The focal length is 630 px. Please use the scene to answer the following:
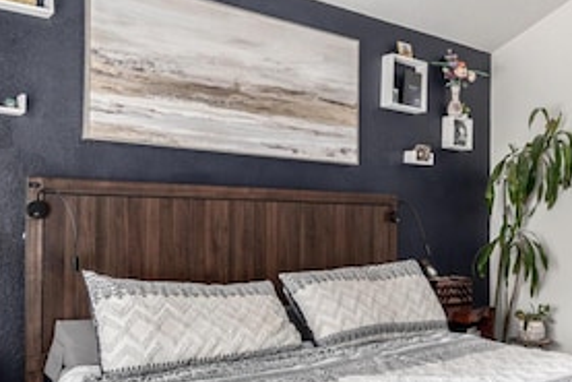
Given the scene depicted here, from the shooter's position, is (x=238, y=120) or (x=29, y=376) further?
(x=238, y=120)

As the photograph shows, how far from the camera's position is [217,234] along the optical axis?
10.1 ft

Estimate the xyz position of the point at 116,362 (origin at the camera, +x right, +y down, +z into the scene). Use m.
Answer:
(-0.58, 0.60, 2.19)

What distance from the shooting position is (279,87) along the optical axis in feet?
11.2

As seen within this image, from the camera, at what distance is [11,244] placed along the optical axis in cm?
263

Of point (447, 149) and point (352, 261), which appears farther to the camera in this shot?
point (447, 149)

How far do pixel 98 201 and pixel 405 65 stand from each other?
83.5 inches

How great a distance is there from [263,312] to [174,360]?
459 mm

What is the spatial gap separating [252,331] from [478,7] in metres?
2.63

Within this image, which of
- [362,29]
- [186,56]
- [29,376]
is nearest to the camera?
[29,376]

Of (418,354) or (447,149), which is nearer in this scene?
(418,354)

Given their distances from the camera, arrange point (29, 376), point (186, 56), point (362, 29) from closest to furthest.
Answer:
point (29, 376) < point (186, 56) < point (362, 29)

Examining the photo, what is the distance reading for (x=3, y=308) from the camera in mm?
2595

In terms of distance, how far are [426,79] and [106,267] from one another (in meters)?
2.36

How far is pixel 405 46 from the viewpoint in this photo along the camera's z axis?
156 inches

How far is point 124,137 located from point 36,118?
374 mm

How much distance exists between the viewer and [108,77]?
9.47 ft

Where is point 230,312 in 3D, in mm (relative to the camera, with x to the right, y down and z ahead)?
(-217, 491, 2494)

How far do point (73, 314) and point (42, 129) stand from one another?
797 mm

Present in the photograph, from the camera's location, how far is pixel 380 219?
146 inches

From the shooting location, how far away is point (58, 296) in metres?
2.63

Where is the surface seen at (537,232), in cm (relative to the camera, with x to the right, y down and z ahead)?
(173, 29, 417)

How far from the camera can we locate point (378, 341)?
2.79 meters
